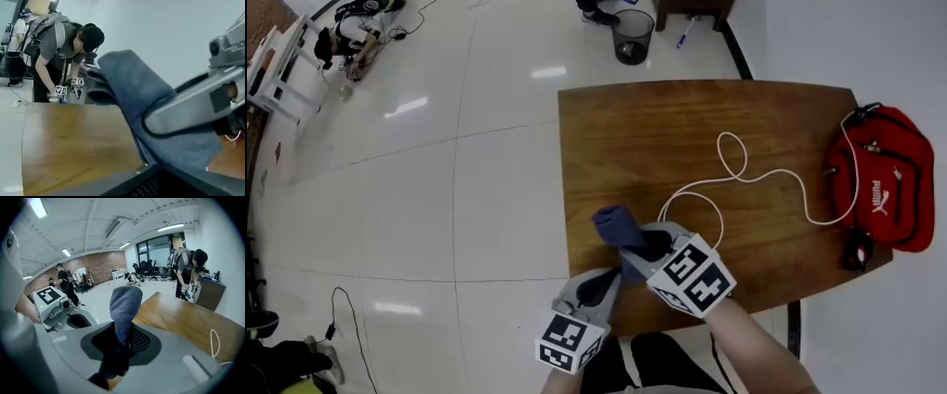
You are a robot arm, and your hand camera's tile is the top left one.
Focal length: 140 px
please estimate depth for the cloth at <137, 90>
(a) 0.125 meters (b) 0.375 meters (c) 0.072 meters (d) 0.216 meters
a

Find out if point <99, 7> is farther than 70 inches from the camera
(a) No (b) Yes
b

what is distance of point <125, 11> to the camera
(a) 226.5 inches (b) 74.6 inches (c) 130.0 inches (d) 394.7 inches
b

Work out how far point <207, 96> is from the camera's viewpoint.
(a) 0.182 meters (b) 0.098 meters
b

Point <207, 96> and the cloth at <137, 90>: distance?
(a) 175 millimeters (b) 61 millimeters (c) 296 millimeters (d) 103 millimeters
b

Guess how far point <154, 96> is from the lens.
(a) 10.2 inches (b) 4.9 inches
b

